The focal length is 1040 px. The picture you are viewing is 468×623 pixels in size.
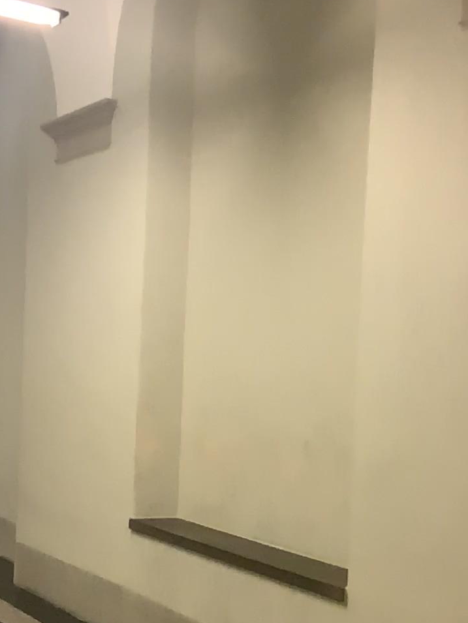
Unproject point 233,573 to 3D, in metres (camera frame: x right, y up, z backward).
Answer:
(0.00, -1.23, -4.78)

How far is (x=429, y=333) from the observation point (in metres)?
3.81

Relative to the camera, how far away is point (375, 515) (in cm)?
397

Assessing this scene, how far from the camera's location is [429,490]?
3.74 m

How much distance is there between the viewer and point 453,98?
3.78 m

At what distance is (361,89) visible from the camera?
184 inches

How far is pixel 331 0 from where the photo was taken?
15.9 feet

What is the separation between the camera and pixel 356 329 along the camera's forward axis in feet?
14.0

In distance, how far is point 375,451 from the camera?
3.99 metres

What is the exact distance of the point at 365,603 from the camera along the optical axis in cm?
399
